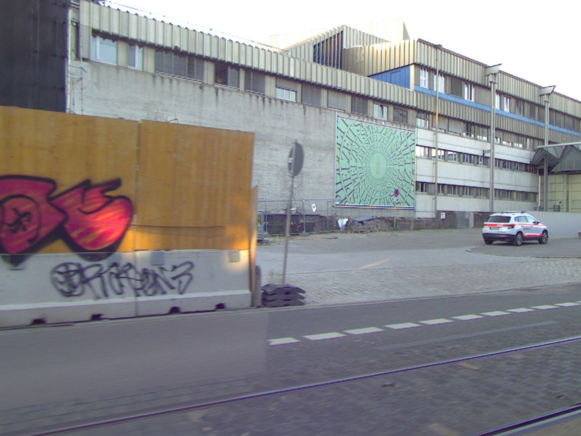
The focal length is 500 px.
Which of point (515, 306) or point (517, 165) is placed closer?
point (515, 306)

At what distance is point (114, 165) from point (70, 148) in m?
0.67

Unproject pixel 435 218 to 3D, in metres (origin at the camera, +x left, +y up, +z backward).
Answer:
(-11.69, -0.05, -40.19)

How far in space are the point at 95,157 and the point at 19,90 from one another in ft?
62.3

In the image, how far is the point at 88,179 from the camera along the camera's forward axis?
24.5ft

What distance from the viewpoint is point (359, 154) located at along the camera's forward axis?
37996mm

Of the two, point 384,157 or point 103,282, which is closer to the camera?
point 103,282

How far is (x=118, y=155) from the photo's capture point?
7664 mm

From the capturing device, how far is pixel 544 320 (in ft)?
24.7

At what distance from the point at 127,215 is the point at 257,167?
79.9 ft

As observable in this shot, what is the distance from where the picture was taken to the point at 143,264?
26.2 ft

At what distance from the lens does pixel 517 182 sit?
54.4 metres

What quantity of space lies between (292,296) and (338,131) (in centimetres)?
2844

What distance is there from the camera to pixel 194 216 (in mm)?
8399

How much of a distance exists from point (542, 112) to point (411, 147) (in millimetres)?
23403

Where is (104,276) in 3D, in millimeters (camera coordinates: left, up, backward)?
(2905, -877, -7691)

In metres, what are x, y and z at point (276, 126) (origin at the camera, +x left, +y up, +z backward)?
(0.95, 5.85, -32.91)

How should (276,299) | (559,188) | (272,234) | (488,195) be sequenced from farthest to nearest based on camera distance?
(559,188) > (488,195) > (272,234) > (276,299)

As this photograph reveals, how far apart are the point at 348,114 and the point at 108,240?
103ft

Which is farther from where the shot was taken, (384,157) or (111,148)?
(384,157)

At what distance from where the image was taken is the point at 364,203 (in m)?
38.6

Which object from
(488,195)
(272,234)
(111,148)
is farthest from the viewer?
(488,195)

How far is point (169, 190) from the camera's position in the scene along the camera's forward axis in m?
8.12
